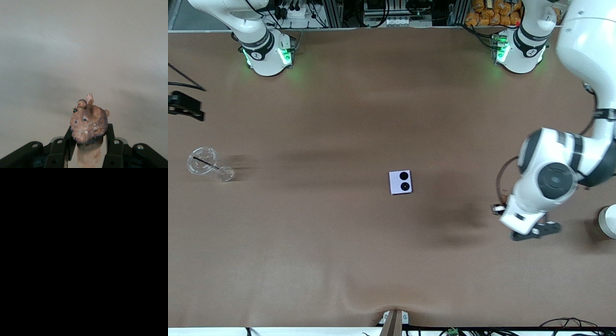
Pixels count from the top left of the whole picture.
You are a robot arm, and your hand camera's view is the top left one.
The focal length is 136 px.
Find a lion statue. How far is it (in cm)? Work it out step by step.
Pixel: (88, 123)
Edges: (71, 127), (104, 134)
Apparent span = √((104 − 71)² + (134 − 127)²) = 34 px
Real span ≈ 3.1 cm
Depth = focal length × real span / apparent span = 136 × 3.1 / 34 = 12.4 cm
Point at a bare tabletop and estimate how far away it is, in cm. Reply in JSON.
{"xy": [98, 52], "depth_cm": 27.2}
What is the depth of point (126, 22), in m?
0.258
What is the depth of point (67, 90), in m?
0.291
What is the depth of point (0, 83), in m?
0.301
